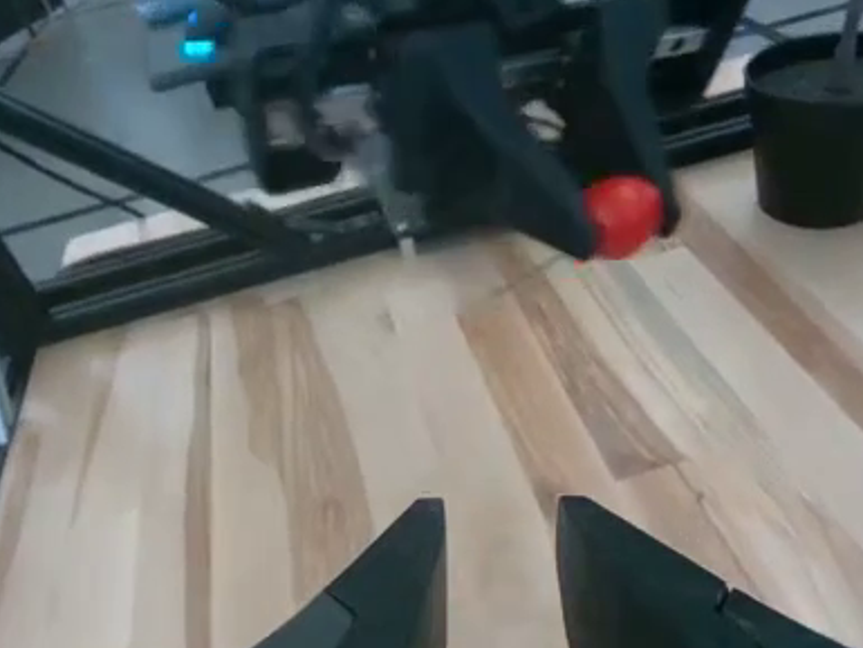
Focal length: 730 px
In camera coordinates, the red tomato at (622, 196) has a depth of 215 mm.
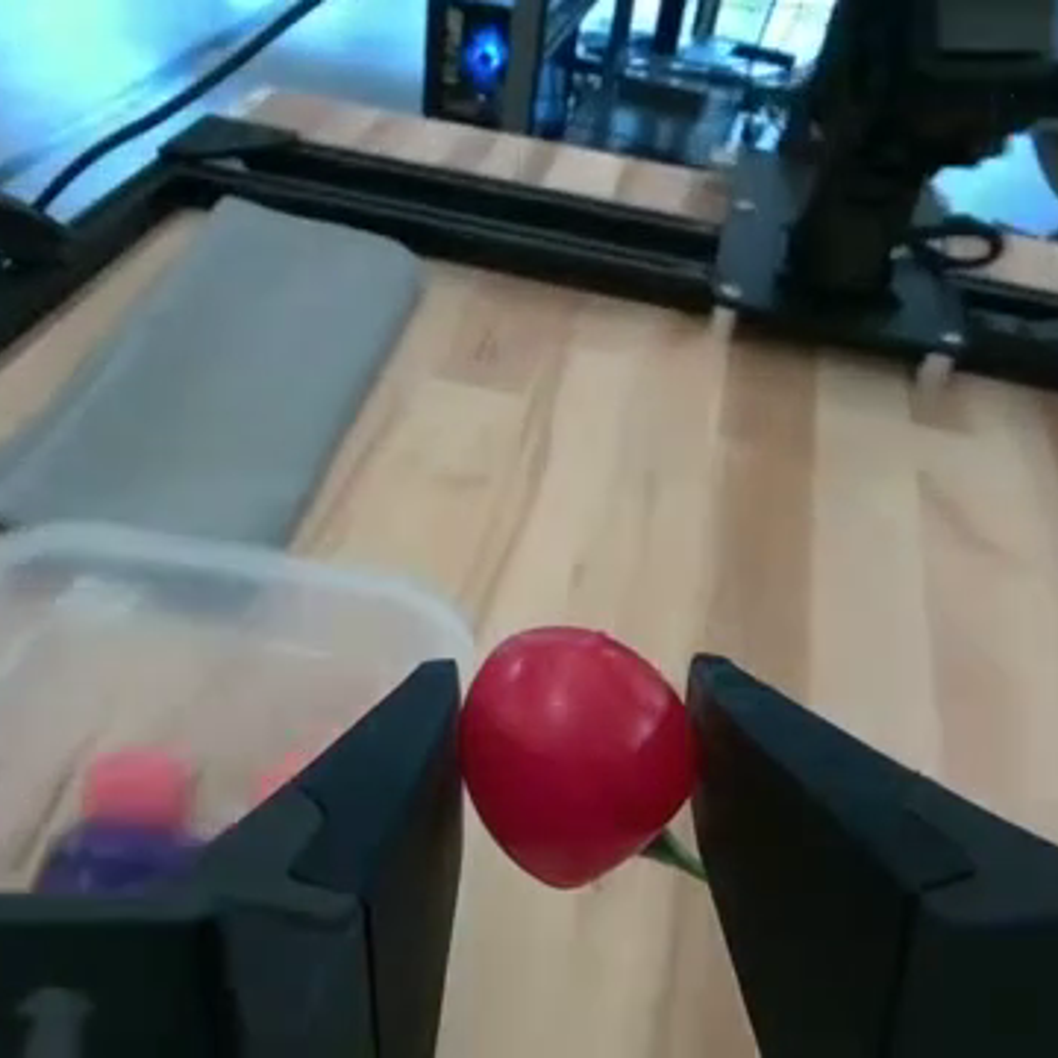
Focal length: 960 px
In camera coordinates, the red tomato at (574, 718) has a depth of 89 mm.
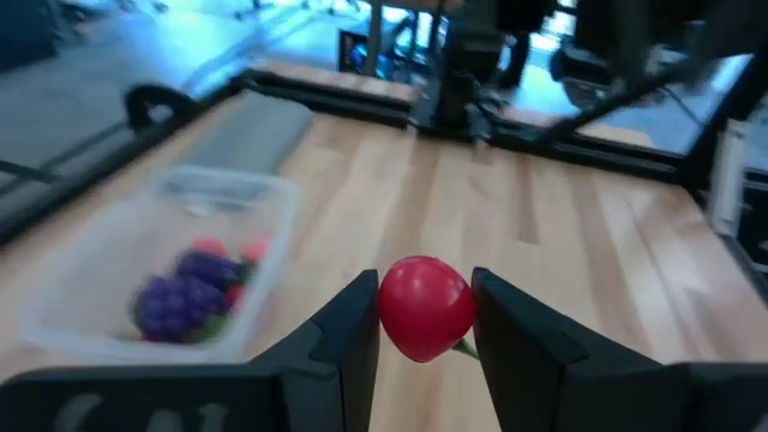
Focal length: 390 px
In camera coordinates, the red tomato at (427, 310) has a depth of 89 mm.
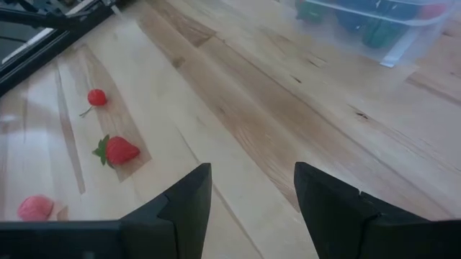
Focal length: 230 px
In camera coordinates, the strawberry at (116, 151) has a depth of 263 mm.
